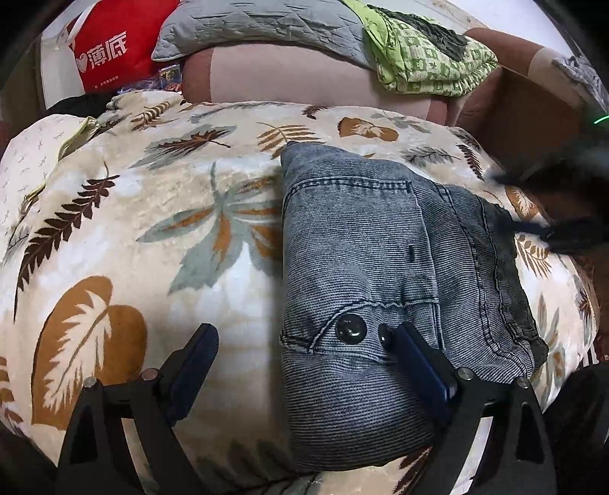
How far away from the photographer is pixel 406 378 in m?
0.092

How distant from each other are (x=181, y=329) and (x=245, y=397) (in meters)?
0.056

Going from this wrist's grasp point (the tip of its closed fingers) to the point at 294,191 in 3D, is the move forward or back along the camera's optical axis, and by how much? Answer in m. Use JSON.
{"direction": "forward", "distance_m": 0.023}

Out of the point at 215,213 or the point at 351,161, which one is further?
the point at 215,213

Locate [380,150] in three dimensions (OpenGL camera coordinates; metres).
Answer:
(0.116, 0.166, -0.309)

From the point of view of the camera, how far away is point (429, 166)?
31.1 cm

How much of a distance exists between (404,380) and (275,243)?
0.430 ft

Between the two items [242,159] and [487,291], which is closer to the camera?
[487,291]

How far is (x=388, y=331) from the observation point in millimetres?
105

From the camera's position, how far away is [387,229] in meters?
0.132

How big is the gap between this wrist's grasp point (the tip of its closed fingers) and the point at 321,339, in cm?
3.4

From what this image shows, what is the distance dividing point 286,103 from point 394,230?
48.2cm

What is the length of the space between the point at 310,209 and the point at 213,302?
0.084 m

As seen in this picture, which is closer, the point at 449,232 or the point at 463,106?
the point at 449,232

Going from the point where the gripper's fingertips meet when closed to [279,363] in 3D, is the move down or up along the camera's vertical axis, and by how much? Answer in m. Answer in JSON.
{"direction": "down", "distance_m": 0.022}

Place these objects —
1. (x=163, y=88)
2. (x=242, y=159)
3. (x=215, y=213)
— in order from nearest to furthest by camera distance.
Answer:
(x=215, y=213), (x=242, y=159), (x=163, y=88)

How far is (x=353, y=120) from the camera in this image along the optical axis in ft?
1.298

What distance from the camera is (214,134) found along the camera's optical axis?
0.295 m

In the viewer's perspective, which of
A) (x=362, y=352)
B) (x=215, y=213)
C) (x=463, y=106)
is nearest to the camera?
(x=362, y=352)

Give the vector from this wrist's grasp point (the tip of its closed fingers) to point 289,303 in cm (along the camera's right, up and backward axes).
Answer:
(-0.6, 1.5, 1.8)

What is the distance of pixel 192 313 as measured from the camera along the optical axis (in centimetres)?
13.3

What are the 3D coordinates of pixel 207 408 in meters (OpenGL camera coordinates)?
(-0.052, -0.079, -0.100)

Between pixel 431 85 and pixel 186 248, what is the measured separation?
69.2cm

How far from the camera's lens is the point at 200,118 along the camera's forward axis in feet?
1.128

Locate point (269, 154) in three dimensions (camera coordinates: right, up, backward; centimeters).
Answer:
(-4.2, 13.4, -26.9)

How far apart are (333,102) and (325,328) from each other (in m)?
0.604

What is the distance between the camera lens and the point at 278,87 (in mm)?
465
